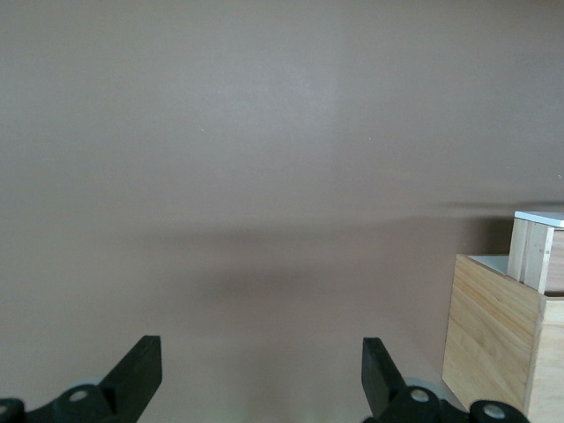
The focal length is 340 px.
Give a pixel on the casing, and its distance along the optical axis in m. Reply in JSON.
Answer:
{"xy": [489, 327], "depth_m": 0.524}

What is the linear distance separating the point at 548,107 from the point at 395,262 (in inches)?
14.70

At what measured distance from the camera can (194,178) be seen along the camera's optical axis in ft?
1.850

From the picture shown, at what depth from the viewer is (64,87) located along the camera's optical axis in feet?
1.722

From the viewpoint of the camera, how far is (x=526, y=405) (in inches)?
17.61

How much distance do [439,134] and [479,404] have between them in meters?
0.557

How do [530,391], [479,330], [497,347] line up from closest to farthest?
[530,391]
[497,347]
[479,330]

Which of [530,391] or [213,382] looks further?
[213,382]

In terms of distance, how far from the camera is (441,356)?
0.658 metres

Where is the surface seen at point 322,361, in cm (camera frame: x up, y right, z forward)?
(-27.7, 7.1, 64.3)

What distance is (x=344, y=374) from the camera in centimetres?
65.1

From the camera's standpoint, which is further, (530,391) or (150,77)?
(150,77)

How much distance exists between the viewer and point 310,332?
63.0cm

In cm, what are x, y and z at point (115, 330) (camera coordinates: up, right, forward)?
(-20.4, -30.2, 60.3)

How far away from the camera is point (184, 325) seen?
61.0 cm

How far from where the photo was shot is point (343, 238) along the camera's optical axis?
60.1 centimetres

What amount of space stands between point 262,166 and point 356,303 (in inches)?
11.84

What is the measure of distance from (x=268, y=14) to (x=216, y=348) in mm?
572
